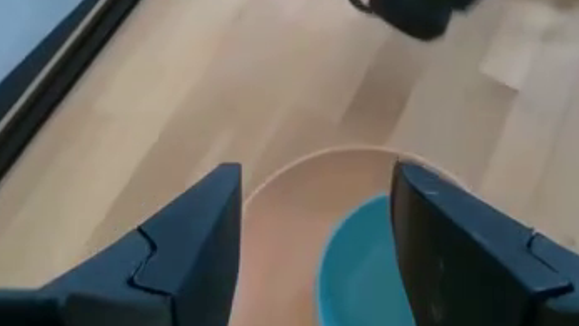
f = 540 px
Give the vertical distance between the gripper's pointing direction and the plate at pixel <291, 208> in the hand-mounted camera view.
198 mm down
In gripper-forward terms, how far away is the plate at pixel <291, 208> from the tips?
317 mm
